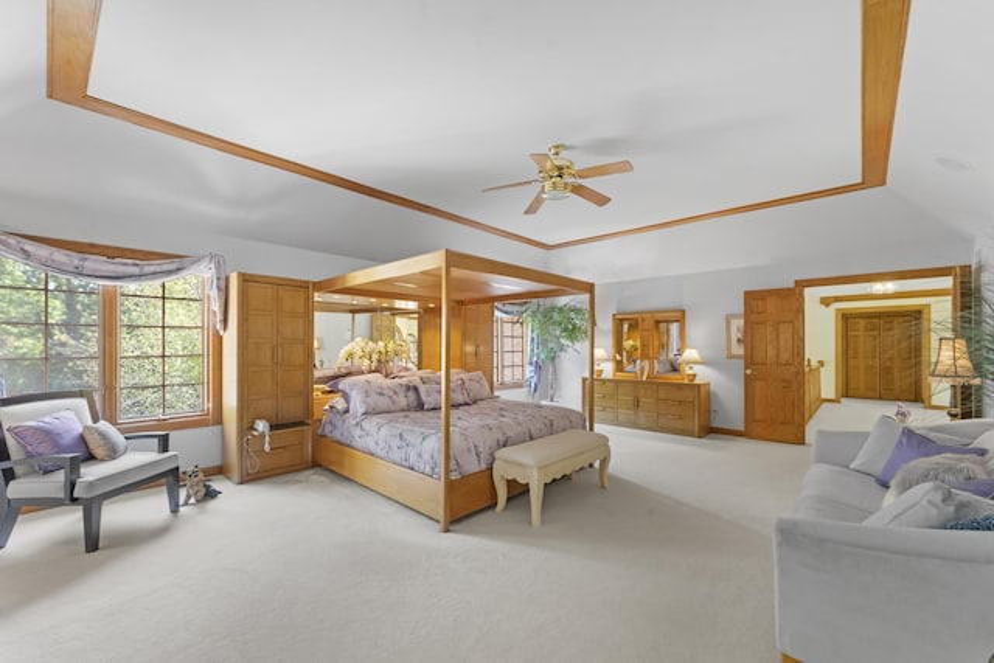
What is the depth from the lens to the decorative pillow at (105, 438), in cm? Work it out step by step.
Edges: (84, 440), (127, 440)
Real size across the view ≈ 30.6 cm
Size in the image = 127 − 84 = 43 px
Focal length ≈ 440 px
Depth = focal length × real size ÷ size in the image = 440 × 30.6 ÷ 43 = 313.1 cm
